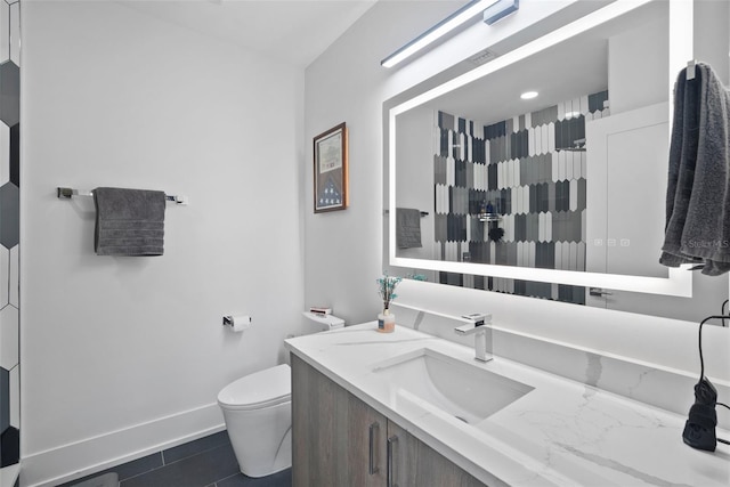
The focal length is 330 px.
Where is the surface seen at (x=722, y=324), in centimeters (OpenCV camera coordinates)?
(81, 18, 75)

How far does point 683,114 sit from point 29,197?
8.09 ft

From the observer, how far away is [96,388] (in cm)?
179

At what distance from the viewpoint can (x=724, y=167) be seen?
0.60 m

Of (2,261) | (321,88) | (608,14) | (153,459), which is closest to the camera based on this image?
(608,14)

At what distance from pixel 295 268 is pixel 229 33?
5.21 ft

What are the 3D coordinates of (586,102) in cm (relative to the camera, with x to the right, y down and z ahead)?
(65, -41, 97)

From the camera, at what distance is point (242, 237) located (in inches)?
88.4

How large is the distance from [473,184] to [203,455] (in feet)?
6.71

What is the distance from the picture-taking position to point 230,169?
2.20 m

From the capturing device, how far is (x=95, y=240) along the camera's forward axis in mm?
1728

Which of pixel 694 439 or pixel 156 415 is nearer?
pixel 694 439

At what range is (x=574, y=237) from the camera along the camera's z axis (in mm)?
1013

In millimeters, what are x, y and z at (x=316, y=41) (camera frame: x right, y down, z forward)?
(-311, -1297, 2137)

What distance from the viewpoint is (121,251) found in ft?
5.67

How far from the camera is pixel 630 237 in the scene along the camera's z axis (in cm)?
90

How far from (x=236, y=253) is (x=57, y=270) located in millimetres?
887

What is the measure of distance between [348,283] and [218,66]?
5.34 feet

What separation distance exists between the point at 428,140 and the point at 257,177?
1.30 m

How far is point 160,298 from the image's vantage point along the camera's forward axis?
197cm

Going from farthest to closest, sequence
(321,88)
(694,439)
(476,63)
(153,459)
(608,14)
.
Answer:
(321,88)
(153,459)
(476,63)
(608,14)
(694,439)

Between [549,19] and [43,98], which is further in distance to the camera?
[43,98]

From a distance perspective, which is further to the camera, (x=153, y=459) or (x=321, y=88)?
(x=321, y=88)
